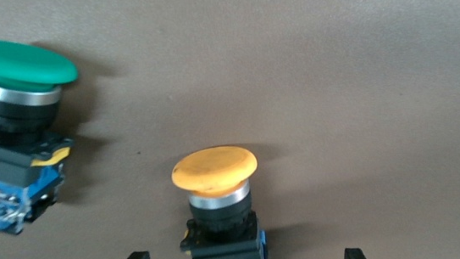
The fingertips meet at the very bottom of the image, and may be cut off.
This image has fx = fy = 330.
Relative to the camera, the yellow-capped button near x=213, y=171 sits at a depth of 5.7 in.
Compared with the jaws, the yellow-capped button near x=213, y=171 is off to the left.
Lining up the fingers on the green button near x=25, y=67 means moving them 3.4 in left and 3.6 in up.
